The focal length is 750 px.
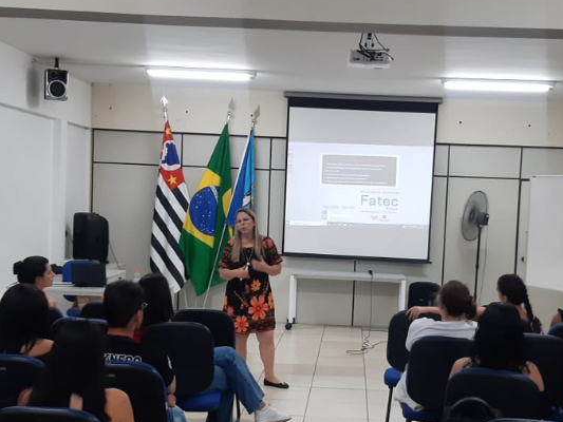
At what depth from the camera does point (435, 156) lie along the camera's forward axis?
9.73 m

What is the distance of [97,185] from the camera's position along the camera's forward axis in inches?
399

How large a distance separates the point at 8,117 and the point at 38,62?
2.95ft

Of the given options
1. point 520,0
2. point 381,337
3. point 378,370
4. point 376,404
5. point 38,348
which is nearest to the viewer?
point 38,348

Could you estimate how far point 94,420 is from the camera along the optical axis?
7.80 feet

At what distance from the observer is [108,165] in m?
10.1

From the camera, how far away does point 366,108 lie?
9.65 m

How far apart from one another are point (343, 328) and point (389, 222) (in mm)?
1498

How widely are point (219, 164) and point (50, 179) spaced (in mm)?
2030

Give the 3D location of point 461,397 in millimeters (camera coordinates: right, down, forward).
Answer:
(782, 812, 3214)

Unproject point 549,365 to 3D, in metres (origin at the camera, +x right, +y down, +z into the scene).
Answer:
(1.48, 0.85, 4.05)

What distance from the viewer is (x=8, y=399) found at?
2.96 meters

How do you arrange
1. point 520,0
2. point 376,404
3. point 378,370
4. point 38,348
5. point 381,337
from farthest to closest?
point 381,337 → point 378,370 → point 376,404 → point 520,0 → point 38,348

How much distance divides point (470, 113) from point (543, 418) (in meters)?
6.63

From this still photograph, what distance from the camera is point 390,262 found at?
31.7 ft

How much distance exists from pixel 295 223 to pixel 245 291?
3766mm

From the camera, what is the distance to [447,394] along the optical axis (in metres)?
3.22

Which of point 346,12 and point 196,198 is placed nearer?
point 346,12

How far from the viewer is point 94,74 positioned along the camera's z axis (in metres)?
9.23

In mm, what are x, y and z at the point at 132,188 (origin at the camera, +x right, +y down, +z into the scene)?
(-1953, -292, 10059)

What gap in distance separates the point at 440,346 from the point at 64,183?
243 inches

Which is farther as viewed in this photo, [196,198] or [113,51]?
[196,198]
